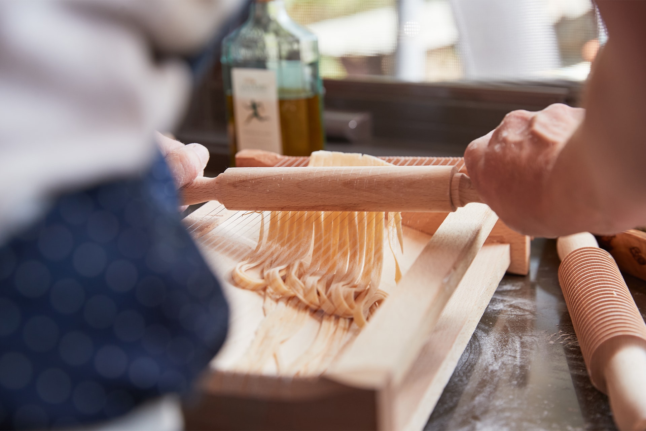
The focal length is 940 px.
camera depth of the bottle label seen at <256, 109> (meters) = 1.024
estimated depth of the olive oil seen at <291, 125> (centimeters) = 101.5
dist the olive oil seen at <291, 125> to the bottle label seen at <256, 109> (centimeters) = 4.4
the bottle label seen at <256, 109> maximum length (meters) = 0.089
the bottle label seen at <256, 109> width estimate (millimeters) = 49
